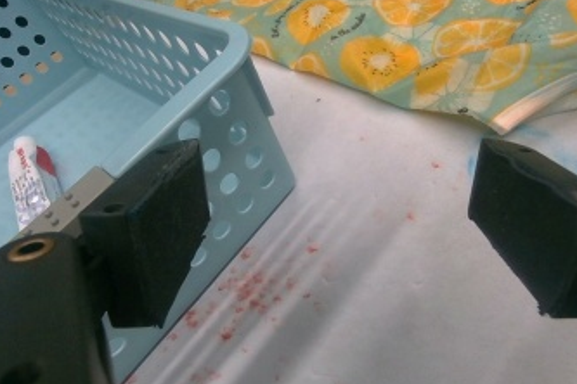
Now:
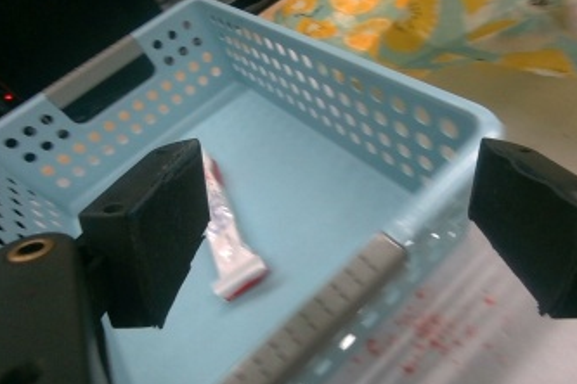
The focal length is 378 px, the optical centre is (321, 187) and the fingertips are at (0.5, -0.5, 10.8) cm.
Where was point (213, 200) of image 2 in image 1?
[31, 189]
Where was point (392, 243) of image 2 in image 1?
[105, 175]
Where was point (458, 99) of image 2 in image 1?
[215, 21]
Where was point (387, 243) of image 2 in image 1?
[98, 176]
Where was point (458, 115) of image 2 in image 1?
[213, 36]
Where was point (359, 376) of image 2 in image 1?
[175, 352]
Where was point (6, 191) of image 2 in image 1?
out of view
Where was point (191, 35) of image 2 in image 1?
[11, 14]
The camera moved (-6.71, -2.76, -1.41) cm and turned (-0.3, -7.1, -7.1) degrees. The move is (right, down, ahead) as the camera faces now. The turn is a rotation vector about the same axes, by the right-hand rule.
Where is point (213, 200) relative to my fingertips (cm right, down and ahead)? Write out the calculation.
Same point in image 1: (31, 189)
Lens distortion: small
Corrected for the turn = (31, 189) rotated by (0.3, 7.1, 7.1) degrees = (101, 157)
Shift in x = 101 - 213 = -112 px
Pixels from centre = 101 - 321 = -220 px
Depth = (focal length * move right - pixels from centre * move ahead) / shift = (378 * (-6.71) - (-220) * (-1.41)) / (-112) = (-2536.38 - 310.2) / (-112) = -2846.58 / (-112) = 25.4 cm
Right of the camera = (x - centre x) * depth / focal length = (213 - 321) * 25.4 / 378 = -7.3 cm
Down from the camera = (y - centre y) * depth / focal length = (200 - 187) * 25.4 / 378 = 0.9 cm
Offset = (right, down, depth) - fingertips = (-7.3, 0.9, 25.4) - (0.5, -0.5, 10.8) = (-7.8, 1.4, 14.6) cm
Between the fingers? no
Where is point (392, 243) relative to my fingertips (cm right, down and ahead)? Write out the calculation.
Same point in image 1: (105, 175)
Lens distortion: small
Corrected for the turn = (105, 175) rotated by (0.3, 7.1, 7.1) degrees = (166, 152)
Shift in x = 166 - 392 = -226 px
Pixels from centre = 166 - 321 = -155 px
Depth = (focal length * move right - pixels from centre * move ahead) / shift = (378 * (-6.71) - (-155) * (-1.41)) / (-226) = (-2536.38 - 218.55) / (-226) = -2754.93 / (-226) = 12.2 cm
Right of the camera = (x - centre x) * depth / focal length = (392 - 321) * 12.2 / 378 = 2.3 cm
Down from the camera = (y - centre y) * depth / focal length = (243 - 187) * 12.2 / 378 = 1.8 cm
Offset = (right, down, depth) - fingertips = (2.3, 1.8, 12.2) - (0.5, -0.5, 10.8) = (1.8, 2.3, 1.4) cm
Between the fingers? no
